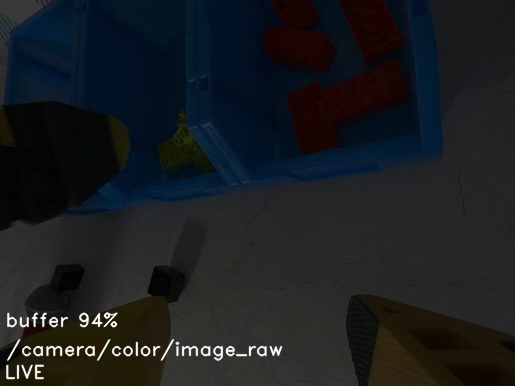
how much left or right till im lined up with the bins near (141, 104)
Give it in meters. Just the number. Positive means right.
-0.135
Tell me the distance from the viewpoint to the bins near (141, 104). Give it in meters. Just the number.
0.369
